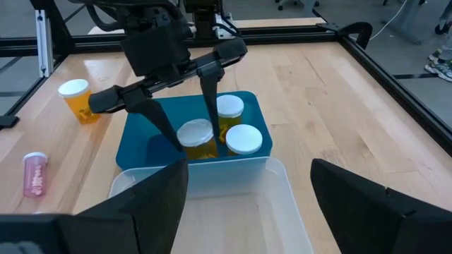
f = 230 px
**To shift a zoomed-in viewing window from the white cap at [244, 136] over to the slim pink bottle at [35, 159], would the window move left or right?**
left

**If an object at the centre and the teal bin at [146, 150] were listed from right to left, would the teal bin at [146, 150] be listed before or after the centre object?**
after

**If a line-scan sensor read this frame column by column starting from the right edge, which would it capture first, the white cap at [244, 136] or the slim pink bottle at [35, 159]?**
the white cap

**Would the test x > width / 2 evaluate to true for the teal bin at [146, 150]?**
no

